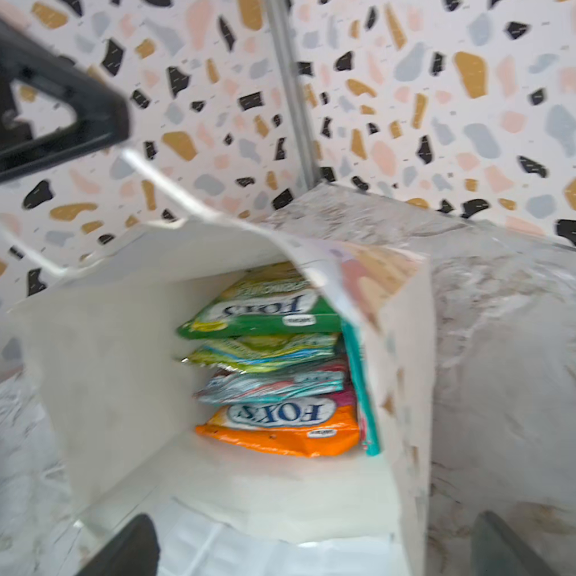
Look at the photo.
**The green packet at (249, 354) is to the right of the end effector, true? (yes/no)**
No

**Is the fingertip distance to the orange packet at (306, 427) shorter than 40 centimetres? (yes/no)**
Yes

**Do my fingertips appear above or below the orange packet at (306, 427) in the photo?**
Below

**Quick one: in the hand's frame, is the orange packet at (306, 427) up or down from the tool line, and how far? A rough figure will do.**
12 centimetres down

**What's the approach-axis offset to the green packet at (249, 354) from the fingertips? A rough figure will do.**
21 centimetres

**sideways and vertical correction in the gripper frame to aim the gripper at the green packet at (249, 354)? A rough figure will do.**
5 centimetres left; 8 centimetres down

